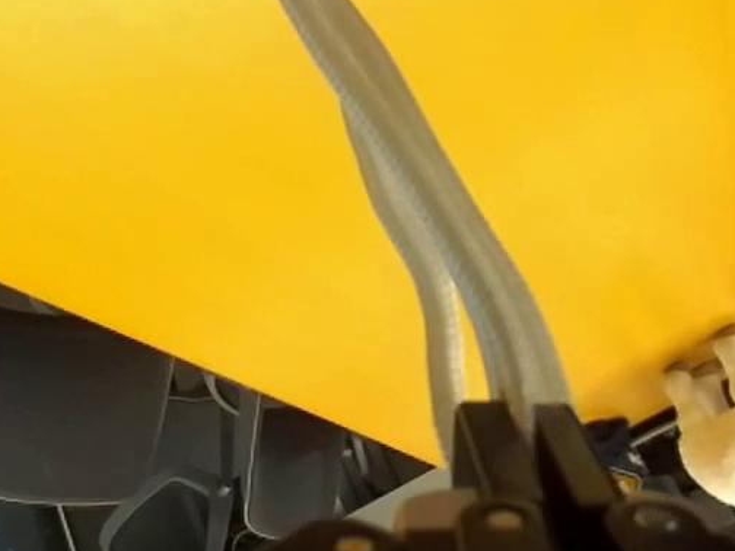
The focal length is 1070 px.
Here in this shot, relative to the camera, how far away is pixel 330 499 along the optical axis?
2098mm

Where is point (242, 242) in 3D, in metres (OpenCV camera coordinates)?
(-0.160, -0.041, 1.362)

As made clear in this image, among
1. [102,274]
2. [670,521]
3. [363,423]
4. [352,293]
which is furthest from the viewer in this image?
[363,423]

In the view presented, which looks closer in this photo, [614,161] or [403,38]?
[403,38]

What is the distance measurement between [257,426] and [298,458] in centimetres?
13.2

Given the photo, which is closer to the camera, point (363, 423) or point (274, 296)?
point (274, 296)

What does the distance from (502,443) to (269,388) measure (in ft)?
5.52

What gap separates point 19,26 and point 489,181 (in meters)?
0.81

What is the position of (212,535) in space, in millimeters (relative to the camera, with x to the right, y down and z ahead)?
(-336, 563, 2272)

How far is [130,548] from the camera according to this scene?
245.0cm

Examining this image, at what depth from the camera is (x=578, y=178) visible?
65.97 inches

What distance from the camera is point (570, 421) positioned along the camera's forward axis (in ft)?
0.52

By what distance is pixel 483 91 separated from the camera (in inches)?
52.84

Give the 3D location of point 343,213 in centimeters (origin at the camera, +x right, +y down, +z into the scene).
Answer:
(-3.2, -8.0, 140.1)

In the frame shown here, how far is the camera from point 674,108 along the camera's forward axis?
1.60 metres

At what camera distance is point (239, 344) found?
161.7 centimetres

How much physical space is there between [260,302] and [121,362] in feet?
0.72

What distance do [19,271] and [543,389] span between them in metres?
1.13

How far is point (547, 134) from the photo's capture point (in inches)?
59.58

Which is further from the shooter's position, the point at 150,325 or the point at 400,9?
the point at 150,325

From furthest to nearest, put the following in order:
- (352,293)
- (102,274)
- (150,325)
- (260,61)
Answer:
(352,293) → (150,325) → (102,274) → (260,61)

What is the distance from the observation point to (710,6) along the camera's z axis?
4.564ft

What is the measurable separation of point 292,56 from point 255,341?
63.4cm
